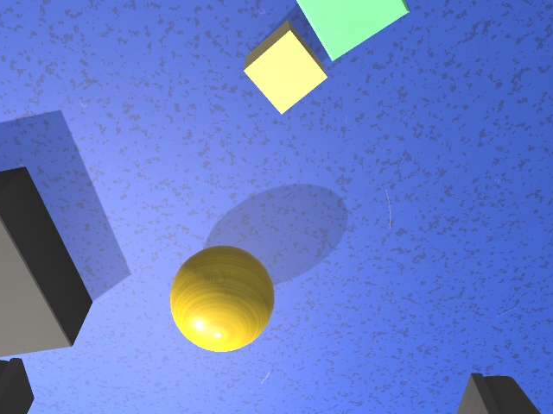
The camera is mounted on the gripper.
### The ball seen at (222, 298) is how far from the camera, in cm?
28.1 cm.

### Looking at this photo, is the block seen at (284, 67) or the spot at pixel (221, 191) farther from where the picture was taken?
The spot at pixel (221, 191).

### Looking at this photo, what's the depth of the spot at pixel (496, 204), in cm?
32.2 cm.

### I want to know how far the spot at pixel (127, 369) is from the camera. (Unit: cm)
39.3 cm.

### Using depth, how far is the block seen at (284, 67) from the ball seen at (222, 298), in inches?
5.2 in.

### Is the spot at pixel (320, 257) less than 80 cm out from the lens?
Yes.

